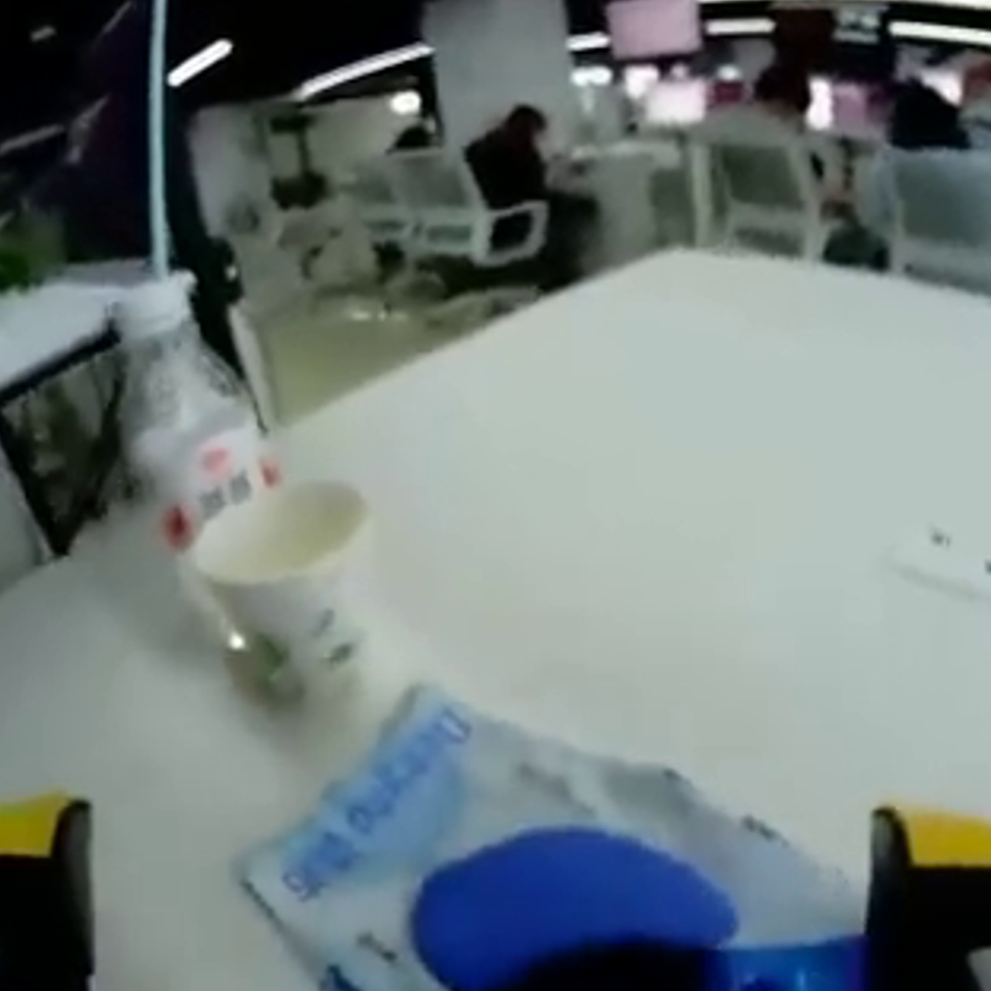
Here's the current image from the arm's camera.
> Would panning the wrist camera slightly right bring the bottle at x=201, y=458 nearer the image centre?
No.
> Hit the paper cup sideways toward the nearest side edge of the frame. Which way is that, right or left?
Left.
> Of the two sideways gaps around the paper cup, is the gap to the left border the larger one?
No.
